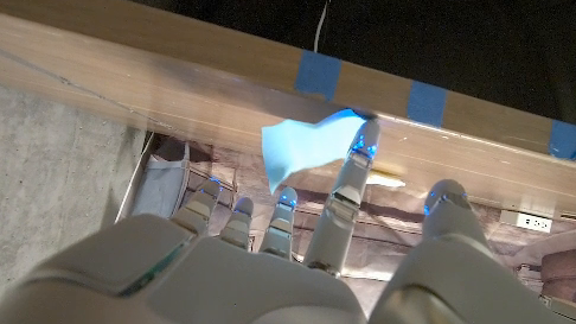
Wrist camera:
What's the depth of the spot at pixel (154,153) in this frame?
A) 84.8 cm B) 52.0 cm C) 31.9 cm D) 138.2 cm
A
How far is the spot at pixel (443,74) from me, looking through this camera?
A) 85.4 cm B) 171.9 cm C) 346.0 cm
A
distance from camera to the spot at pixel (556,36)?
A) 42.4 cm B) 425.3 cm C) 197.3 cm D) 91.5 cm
D
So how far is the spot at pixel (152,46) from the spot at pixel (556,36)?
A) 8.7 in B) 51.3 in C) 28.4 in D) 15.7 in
B
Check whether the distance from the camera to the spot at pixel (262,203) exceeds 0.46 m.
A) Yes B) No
A
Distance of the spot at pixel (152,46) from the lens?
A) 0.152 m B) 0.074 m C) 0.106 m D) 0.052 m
A
